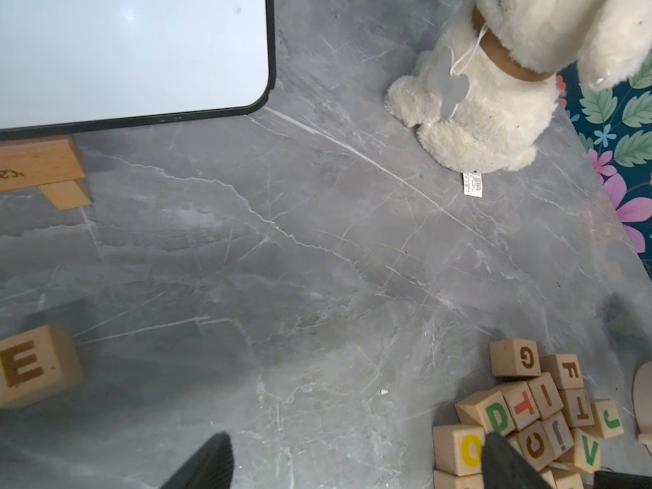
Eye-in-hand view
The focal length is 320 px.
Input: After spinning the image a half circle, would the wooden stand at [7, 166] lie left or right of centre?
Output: Right
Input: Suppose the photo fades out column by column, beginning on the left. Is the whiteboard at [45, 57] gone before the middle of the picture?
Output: Yes
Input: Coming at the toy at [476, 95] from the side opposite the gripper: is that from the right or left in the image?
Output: Right
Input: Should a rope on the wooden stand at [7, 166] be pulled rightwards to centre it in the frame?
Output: Yes
